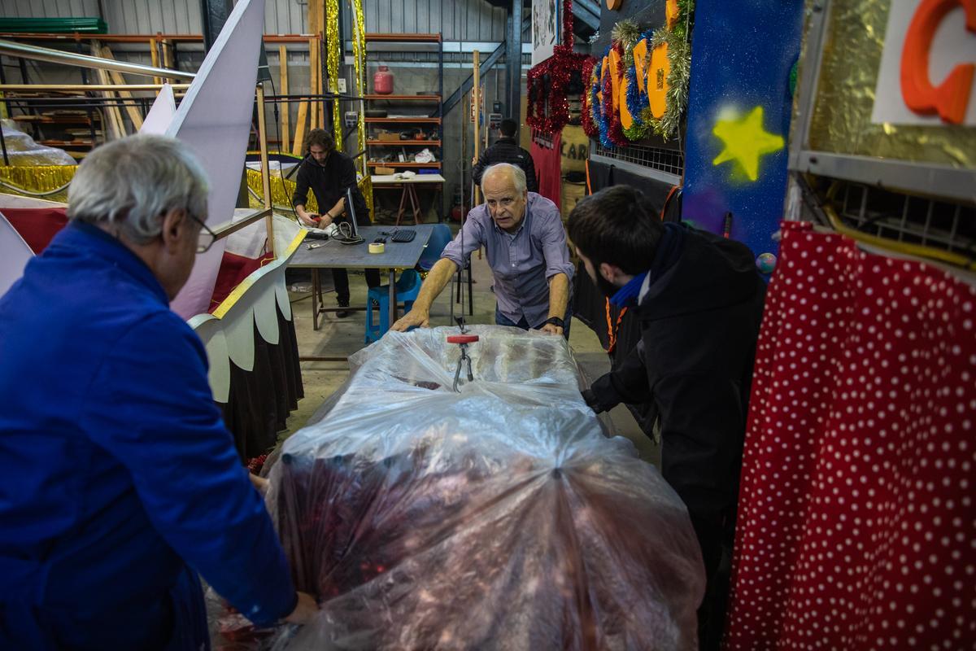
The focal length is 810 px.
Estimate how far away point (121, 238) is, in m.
1.522
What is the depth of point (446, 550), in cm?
164.7
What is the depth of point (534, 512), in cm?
162.4
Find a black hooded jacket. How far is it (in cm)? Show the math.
Position in the image: (696, 376)
Opposite edges: (699, 233), (708, 575)
Size in the image = √((708 - 699)² + (575 - 233)²) = 342 px
Actual size ≈ 75.0 cm
Distance = focal length · actual size / size in the image = 810 · 75.0 / 342 = 177.6 cm
